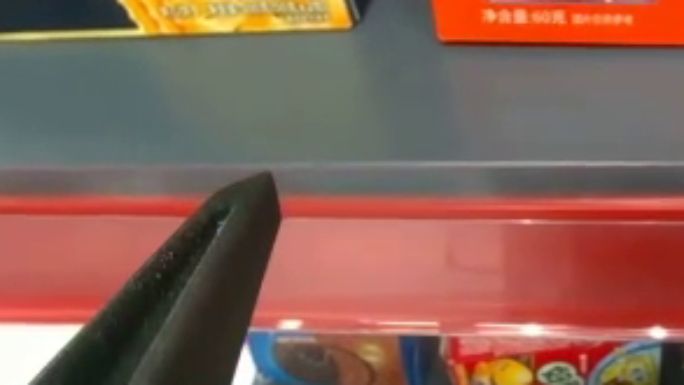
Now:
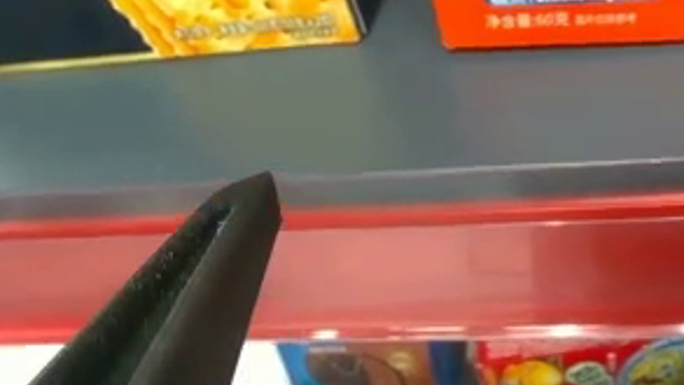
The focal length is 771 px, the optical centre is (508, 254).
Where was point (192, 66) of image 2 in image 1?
[178, 45]
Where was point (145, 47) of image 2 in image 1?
[130, 23]
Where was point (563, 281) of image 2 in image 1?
[543, 280]
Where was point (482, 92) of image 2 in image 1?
[475, 86]
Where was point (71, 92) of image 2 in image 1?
[50, 65]
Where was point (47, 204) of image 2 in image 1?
[22, 179]
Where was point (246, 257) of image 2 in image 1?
on the gripper
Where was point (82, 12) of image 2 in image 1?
out of view
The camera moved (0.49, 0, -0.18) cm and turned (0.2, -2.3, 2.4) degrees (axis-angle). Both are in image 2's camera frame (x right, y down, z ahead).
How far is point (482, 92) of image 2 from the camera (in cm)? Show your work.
Same point in image 1: (475, 86)
Lens distortion: small
Without the rotation = (475, 86) rotated by (-0.2, 2.3, -2.4) degrees = (499, 90)
Shift in x = 499 - 482 = 17 px
Pixels from centre = 499 - 508 = -9 px
Depth = (focal length × move right - pixels from centre × move ahead) / shift = (771 × 0.49 - (-9) × (-0.18)) / 17 = (377.79 - 1.62) / 17 = 376.17 / 17 = 22.1 cm
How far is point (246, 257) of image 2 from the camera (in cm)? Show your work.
Same point in image 1: it moves with the camera, so can't triangulate
Depth by eye ≈ 11.4 cm
